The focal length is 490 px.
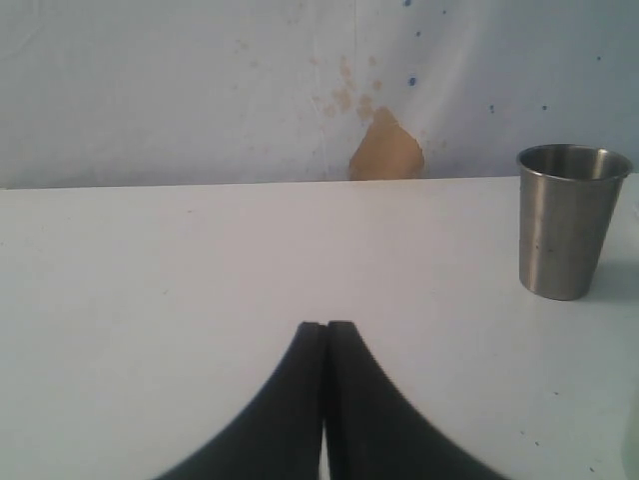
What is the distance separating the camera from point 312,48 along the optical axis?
72.9cm

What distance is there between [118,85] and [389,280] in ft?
1.756

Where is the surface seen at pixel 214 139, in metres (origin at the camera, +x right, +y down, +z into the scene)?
(-0.168, -0.128, 0.797)

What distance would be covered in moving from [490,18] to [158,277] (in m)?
0.551

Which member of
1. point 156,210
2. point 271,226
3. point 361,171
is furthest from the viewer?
point 361,171

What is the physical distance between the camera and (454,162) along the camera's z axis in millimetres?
777

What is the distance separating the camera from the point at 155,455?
0.326 metres

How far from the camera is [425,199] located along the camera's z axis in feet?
2.224

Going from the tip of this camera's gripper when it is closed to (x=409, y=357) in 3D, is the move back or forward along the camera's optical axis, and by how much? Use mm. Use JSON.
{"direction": "forward", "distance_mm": 268}

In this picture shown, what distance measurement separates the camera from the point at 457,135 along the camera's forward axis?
29.84 inches

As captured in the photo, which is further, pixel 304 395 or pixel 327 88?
pixel 327 88

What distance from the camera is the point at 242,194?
2.463 feet

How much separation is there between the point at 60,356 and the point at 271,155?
1.527ft

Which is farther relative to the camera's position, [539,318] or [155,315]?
[155,315]

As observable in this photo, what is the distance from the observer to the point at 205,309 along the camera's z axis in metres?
0.473

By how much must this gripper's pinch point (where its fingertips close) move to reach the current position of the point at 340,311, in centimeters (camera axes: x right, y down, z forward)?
(1.9, 5.3, 33.0)

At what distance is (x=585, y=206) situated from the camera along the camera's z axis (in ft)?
1.269

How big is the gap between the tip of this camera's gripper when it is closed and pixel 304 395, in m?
0.038

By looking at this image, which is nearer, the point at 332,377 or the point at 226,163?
the point at 332,377

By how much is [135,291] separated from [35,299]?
9.9 cm

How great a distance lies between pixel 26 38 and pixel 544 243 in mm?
756

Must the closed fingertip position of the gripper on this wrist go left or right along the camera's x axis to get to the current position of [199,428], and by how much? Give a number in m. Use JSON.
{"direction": "left", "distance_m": 0.084}

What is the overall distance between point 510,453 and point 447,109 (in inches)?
21.32

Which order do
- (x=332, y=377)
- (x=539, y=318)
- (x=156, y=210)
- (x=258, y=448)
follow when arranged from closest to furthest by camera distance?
(x=258, y=448) < (x=332, y=377) < (x=539, y=318) < (x=156, y=210)

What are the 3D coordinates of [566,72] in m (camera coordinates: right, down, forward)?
(0.347, -0.203, 0.692)

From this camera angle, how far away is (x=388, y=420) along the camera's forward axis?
7.5 centimetres

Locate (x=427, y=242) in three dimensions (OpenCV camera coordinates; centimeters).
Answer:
(12.5, 2.7, 56.1)
